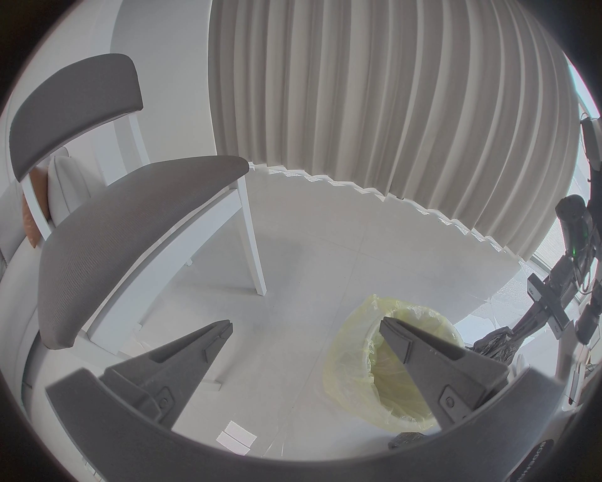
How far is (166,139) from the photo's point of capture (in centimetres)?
108.3

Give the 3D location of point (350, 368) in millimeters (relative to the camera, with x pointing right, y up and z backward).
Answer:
(81, -205, -216)

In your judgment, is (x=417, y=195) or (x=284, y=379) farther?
(x=417, y=195)

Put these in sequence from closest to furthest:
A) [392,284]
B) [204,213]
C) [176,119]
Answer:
[204,213] < [392,284] < [176,119]

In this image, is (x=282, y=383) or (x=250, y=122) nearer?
(x=282, y=383)

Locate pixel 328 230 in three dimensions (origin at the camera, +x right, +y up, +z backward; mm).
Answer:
(145, 59, -840)

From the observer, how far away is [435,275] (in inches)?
24.78

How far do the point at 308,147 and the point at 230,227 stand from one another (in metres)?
0.930

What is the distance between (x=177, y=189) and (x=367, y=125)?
1.255m

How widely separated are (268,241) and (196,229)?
0.547m

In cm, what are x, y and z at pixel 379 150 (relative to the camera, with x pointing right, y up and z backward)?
(57.4, 66.8, -101.4)

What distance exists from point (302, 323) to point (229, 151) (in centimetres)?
187.7

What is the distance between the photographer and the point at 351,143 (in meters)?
1.081

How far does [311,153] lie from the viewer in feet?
4.055

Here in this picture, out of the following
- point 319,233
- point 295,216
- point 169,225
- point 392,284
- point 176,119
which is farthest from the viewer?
point 176,119

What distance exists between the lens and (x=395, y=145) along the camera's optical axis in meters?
0.915

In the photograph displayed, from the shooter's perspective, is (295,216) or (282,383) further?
(295,216)

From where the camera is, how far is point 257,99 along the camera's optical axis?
1113mm

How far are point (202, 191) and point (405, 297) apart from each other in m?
0.716

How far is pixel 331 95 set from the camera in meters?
0.916

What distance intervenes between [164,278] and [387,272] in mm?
732

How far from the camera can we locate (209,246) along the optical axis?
71.5cm

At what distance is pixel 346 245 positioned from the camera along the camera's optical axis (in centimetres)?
76.1
